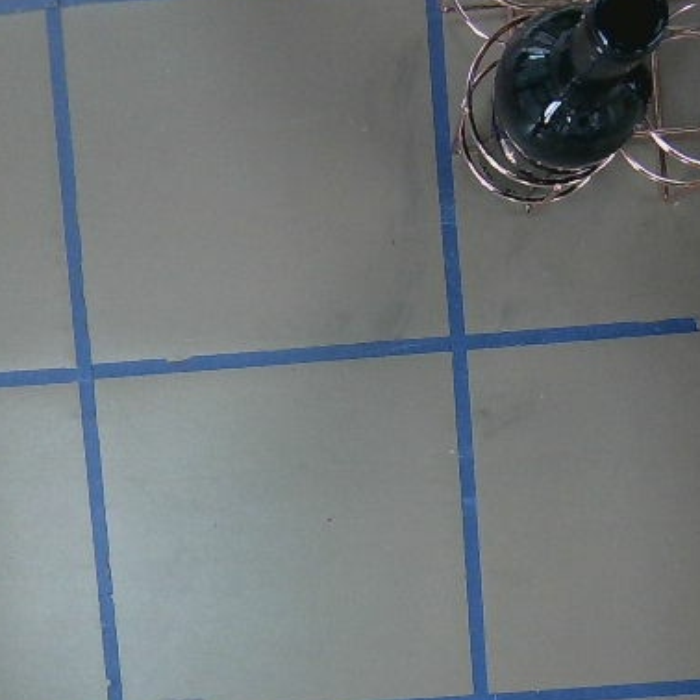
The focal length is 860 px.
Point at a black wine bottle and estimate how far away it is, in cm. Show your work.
Pixel: (573, 87)
Edges: (502, 54), (650, 86)
Span in pixels = sqrt((650 - 502)^2 + (86 - 54)^2) = 151 px
Actual span: about 6.8 cm
Distance from the camera = focal length * actual span / span in pixels = 860 * 6.8 / 151 = 38.7 cm
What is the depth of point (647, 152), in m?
0.541
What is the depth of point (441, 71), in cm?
54.2
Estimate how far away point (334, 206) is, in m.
0.549
